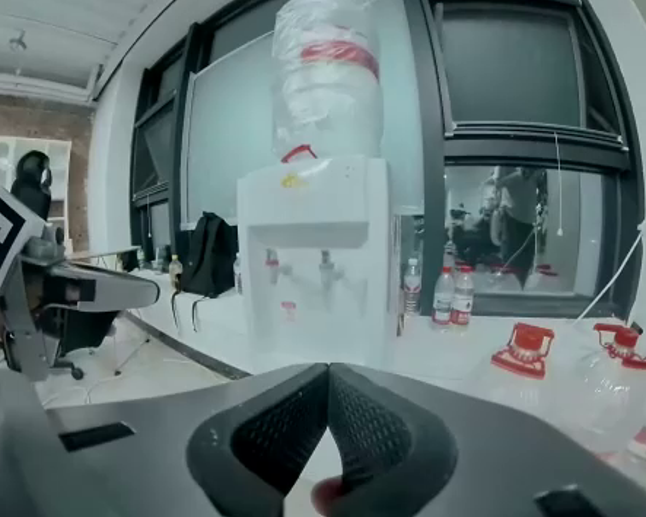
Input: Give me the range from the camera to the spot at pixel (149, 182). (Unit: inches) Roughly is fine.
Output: 66 in
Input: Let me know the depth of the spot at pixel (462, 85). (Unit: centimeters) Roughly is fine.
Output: 67 cm
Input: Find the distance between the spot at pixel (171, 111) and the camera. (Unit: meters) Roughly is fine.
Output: 1.47 m
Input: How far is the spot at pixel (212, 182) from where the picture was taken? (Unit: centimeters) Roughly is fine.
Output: 136 cm
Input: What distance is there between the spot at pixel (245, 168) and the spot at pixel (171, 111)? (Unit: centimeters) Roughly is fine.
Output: 114 cm
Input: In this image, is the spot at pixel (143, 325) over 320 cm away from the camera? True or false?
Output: false
